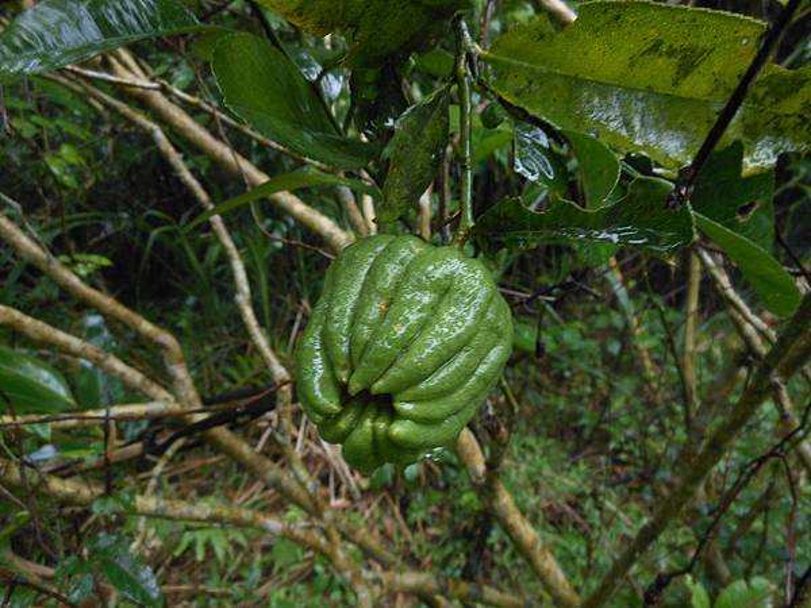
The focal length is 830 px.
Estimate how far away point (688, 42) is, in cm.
36.9
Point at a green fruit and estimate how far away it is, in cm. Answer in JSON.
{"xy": [402, 349], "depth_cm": 35.9}
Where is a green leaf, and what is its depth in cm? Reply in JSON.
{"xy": [592, 226], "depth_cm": 36.0}
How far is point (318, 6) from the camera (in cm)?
34.9
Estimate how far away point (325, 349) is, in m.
0.367
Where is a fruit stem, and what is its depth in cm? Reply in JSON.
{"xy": [464, 129], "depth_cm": 38.6}
